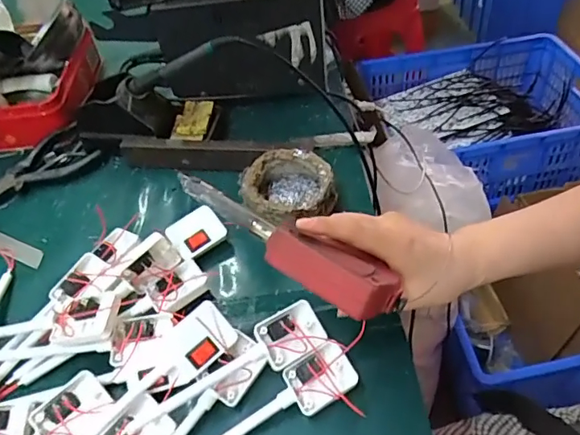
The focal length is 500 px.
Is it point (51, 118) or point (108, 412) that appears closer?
point (108, 412)

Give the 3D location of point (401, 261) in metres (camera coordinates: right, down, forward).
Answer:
(0.080, 0.032, 0.354)

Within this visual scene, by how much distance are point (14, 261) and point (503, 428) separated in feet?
1.60

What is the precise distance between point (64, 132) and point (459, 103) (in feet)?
3.10

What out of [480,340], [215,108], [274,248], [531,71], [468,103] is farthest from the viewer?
[531,71]

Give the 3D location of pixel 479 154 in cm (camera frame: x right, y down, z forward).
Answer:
(41.0, -13.5, 104.1)

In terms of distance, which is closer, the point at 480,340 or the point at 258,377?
the point at 258,377

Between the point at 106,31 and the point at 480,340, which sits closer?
the point at 106,31

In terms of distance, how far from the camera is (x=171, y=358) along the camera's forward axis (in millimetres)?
375

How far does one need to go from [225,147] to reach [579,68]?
108.2cm

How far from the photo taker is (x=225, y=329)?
0.38 metres

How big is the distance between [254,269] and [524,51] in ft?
3.94

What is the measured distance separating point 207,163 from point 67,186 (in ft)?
0.51

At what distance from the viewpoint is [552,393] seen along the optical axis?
88.1cm

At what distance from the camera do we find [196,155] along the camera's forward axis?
0.54 m

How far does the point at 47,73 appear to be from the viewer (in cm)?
60.4

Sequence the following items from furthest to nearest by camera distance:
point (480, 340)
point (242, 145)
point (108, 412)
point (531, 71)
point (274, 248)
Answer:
point (531, 71), point (480, 340), point (242, 145), point (108, 412), point (274, 248)

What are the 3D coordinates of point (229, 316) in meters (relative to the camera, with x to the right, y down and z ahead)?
(-0.050, 0.083, 0.433)

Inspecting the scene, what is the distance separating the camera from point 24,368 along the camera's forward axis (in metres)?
0.41

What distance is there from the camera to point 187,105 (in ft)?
1.90

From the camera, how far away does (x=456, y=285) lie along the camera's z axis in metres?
0.38

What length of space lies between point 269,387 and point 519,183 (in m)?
0.96

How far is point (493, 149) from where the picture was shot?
103.0 cm
